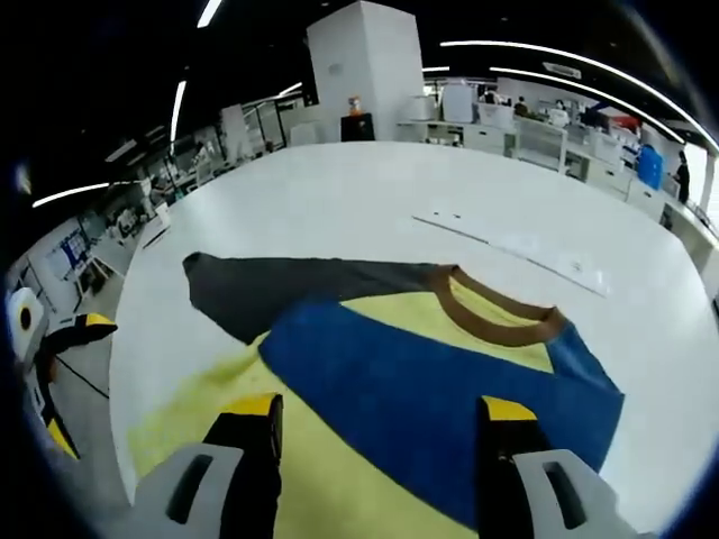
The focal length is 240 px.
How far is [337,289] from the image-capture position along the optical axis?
0.824 ft

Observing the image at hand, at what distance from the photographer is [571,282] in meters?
0.213

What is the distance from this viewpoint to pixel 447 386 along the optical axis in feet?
0.490

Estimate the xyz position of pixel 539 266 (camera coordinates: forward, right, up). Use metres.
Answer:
(0.240, 0.206, 0.026)

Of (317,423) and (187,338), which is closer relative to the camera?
(317,423)

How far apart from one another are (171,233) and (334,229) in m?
0.647

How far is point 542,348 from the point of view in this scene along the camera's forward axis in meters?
0.157

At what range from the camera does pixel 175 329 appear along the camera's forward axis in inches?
9.38

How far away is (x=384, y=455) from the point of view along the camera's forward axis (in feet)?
0.387

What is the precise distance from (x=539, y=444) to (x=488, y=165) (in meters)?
0.693

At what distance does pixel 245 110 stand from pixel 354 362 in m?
6.166

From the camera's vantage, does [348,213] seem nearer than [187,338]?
No

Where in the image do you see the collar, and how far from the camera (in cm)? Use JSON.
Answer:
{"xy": [494, 313], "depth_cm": 19.7}

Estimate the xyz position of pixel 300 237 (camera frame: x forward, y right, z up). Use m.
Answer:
(0.354, -0.111, 0.079)

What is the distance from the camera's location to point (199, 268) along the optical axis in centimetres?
33.7

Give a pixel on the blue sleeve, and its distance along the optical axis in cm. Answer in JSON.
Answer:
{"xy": [427, 382], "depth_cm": 15.4}

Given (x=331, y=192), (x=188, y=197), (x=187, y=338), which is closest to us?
(x=187, y=338)

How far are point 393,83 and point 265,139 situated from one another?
3789mm

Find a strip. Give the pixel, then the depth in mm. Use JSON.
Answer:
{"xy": [517, 241], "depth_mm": 281}

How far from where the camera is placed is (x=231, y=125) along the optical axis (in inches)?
147.60

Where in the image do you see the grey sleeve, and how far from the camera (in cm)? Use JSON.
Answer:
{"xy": [282, 292], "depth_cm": 25.8}
